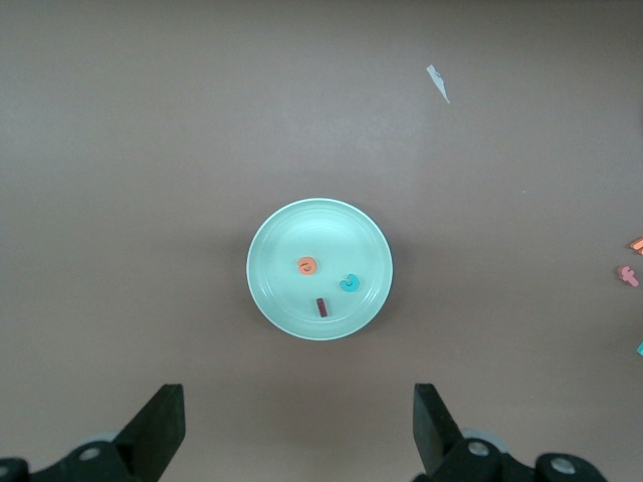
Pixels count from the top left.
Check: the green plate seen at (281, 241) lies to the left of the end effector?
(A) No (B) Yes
(B) Yes
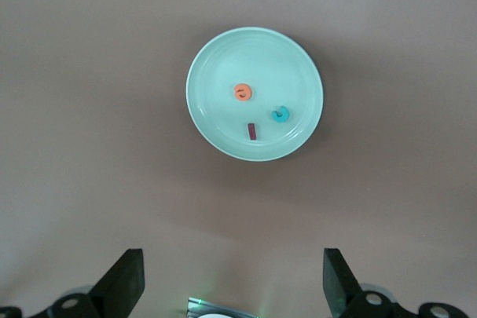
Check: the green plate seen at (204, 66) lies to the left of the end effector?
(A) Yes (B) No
(A) Yes
